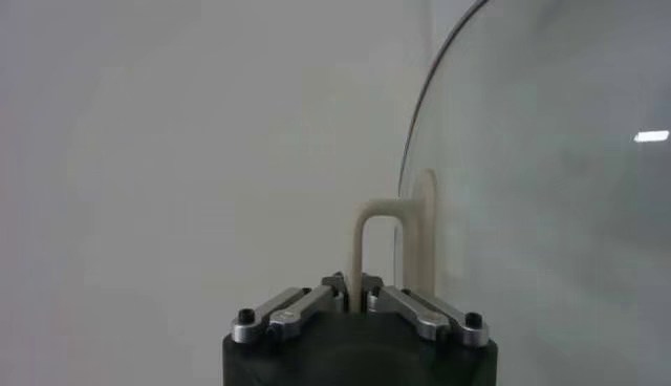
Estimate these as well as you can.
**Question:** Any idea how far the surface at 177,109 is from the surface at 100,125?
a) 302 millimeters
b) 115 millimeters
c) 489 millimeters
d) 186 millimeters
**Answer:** b

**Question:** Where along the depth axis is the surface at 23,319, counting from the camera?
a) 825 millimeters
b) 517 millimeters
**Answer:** b

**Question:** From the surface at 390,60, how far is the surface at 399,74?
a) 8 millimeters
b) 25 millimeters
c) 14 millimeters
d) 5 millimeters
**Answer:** b

